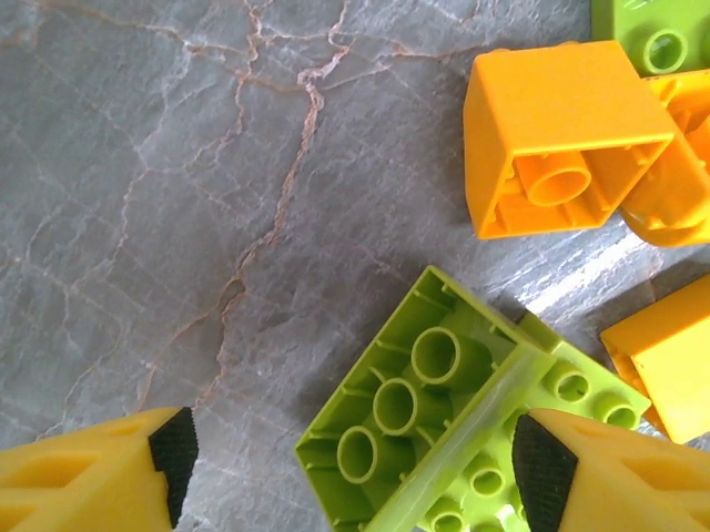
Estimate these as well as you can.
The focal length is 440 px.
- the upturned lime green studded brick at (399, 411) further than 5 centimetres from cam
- Yep
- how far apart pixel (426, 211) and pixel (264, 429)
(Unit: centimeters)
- 7.9 centimetres
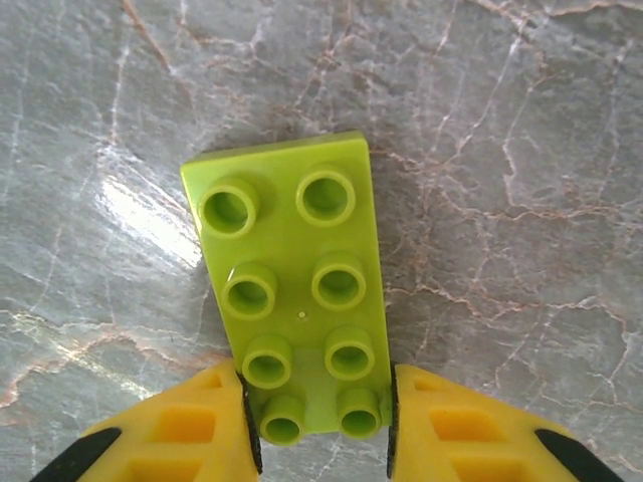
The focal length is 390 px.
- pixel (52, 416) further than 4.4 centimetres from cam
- Yep
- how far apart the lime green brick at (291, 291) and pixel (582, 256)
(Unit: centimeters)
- 6.1 centimetres
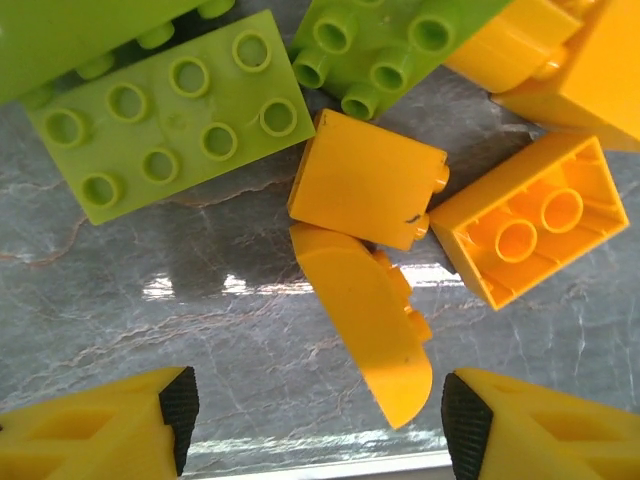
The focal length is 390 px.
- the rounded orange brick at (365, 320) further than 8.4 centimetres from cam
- Yep
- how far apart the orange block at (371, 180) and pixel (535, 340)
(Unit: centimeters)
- 10.0 centimetres
